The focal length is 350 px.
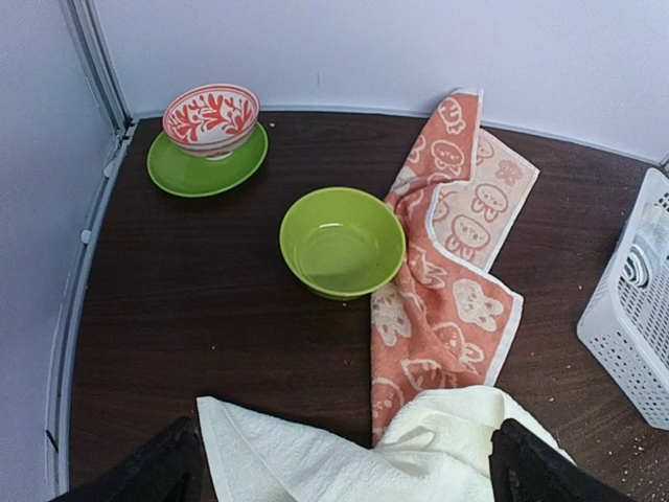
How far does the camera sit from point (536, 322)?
354mm

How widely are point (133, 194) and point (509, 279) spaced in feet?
1.500

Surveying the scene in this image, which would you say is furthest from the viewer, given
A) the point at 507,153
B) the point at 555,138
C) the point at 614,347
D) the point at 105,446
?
the point at 555,138

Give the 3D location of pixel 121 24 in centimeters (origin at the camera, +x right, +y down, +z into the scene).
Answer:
(-28.8, -30.7, 32.3)

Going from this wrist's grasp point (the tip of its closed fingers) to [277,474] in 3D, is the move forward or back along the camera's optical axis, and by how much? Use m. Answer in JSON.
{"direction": "forward", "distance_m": 0.139}

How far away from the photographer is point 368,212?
34.5 centimetres

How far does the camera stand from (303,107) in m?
0.491

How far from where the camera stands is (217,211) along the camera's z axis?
370 millimetres

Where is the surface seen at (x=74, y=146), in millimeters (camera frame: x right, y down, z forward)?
(-349, -148, 349)

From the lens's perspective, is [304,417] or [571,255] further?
[571,255]

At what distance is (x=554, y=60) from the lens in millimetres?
415

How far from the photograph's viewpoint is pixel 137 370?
0.914 ft

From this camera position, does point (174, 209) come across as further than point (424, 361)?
Yes

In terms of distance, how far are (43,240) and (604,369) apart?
67.6 centimetres

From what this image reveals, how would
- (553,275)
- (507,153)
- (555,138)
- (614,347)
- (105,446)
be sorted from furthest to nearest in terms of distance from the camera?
1. (555,138)
2. (507,153)
3. (553,275)
4. (614,347)
5. (105,446)

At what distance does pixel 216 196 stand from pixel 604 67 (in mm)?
632

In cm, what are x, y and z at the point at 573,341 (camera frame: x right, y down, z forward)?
(27.2, 9.5, 34.8)

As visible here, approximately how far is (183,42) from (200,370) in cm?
40.2

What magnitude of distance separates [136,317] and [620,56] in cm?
77.5

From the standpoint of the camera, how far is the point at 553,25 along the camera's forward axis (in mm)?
364

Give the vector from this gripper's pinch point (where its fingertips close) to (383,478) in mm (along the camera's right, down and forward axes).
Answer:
(28, 105, 128)

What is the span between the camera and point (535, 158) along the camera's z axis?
0.492 m

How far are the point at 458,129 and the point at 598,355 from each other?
35.4cm

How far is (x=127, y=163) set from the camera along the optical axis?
0.389m

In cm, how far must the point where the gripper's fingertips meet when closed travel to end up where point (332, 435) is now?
18.8

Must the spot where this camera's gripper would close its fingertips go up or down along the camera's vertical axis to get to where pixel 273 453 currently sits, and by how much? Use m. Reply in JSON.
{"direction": "down", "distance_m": 0.098}

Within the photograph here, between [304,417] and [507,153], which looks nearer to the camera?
[304,417]
